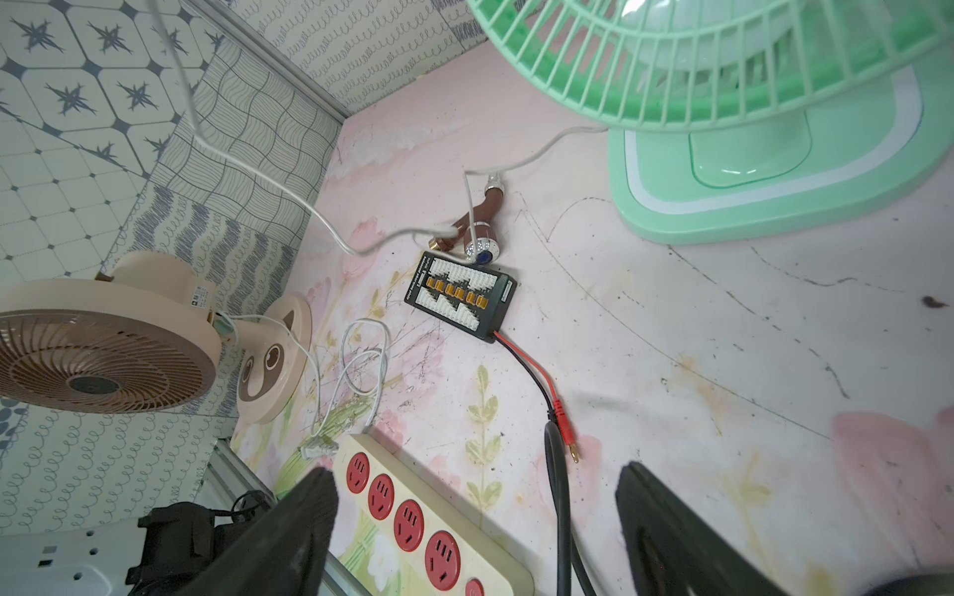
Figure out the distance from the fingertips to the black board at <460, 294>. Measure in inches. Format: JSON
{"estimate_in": 10.9}

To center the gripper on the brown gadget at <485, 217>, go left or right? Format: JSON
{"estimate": "right"}

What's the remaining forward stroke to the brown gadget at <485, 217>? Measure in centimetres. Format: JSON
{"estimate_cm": 31.5}

